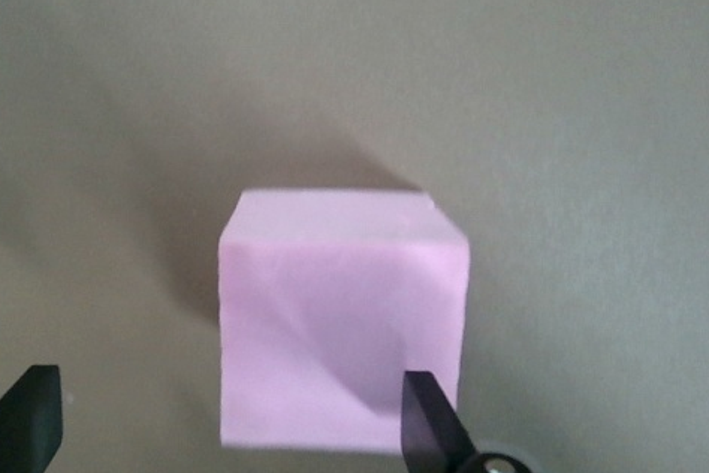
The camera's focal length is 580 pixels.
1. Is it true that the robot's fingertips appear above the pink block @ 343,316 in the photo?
no
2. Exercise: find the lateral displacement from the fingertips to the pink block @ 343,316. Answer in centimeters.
2.9 to the right
